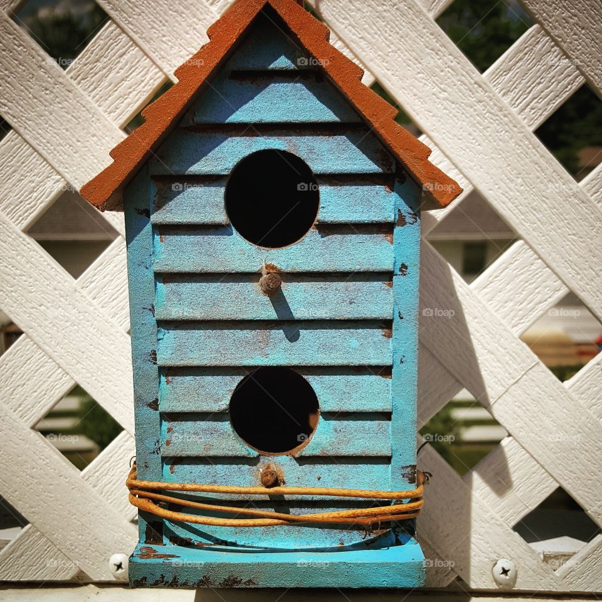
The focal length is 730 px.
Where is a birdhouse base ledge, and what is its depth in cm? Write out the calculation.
Pixel: (277, 567)
Endpoints: (129, 567), (422, 567)
Size in pixels = 422 - 129 = 293 px
Physical size: about 11.9 cm
Depth = focal length * physical size / size in pixels = 730 * 11.9 / 293 = 29.6 cm
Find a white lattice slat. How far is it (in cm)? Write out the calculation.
Pixel: (469, 538)
Endpoints: (419, 459), (529, 588)
Size in pixels = sqrt((529 - 419)^2 + (588 - 459)^2) = 170 px
Physical size: about 9.0 cm
Depth = focal length * physical size / size in pixels = 730 * 9.0 / 170 = 38.6 cm
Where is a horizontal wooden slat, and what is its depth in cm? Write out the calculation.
Pixel: (246, 143)
Endpoints: (156, 152), (385, 150)
Size in pixels = sqrt((385 - 156)^2 + (152 - 150)^2) = 229 px
Physical size: about 9.2 cm
Depth = focal length * physical size / size in pixels = 730 * 9.2 / 229 = 29.3 cm
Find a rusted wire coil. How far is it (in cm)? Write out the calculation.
Pixel: (271, 518)
Endpoints: (130, 501), (421, 506)
Size in pixels = sqrt((421 - 130)^2 + (506 - 501)^2) = 291 px
Physical size: about 11.8 cm
Depth = focal length * physical size / size in pixels = 730 * 11.8 / 291 = 29.6 cm
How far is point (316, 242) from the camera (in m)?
0.293
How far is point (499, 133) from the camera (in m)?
0.365
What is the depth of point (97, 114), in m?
0.370
